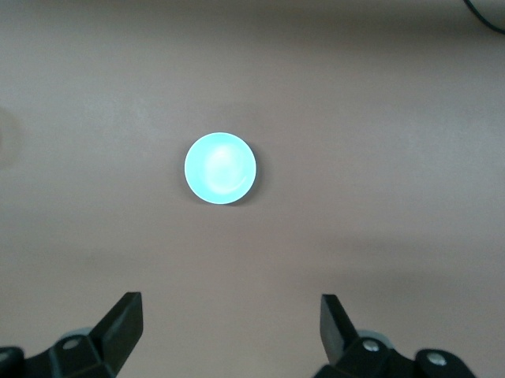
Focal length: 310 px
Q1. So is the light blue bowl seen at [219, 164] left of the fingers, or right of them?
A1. left

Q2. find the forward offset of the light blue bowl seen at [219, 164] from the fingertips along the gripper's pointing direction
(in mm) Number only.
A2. 396

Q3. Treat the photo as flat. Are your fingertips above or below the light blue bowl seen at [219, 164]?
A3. below

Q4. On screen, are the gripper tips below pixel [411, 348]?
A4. no

